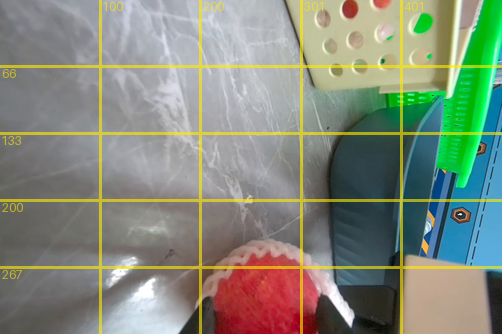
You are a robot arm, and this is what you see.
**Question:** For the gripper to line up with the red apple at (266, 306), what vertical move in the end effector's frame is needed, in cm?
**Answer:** About 0.4 centimetres up.

